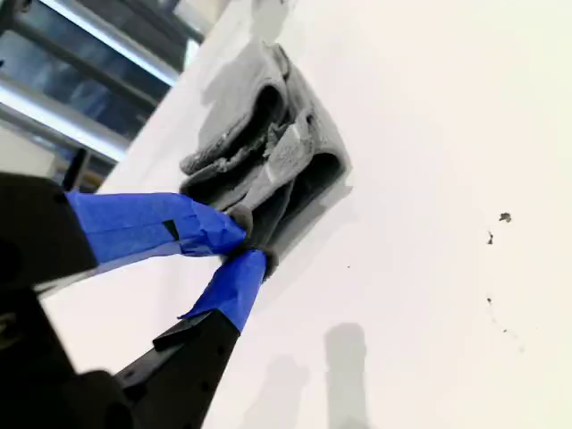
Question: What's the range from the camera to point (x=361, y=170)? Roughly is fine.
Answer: approx. 8 inches

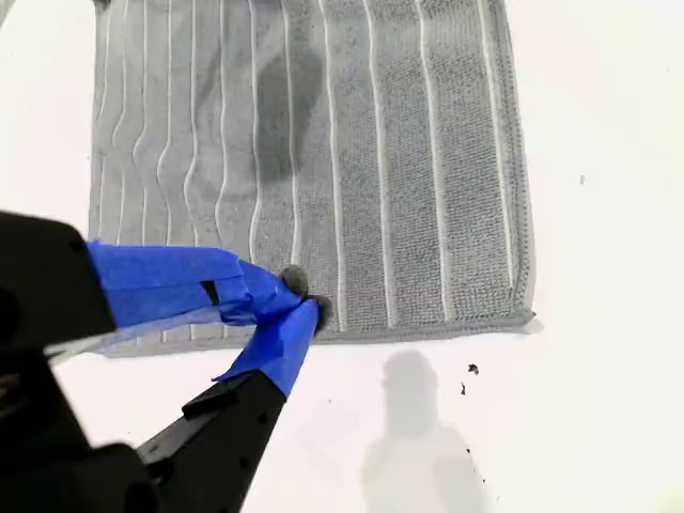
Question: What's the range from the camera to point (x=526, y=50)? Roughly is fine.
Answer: approx. 7 inches

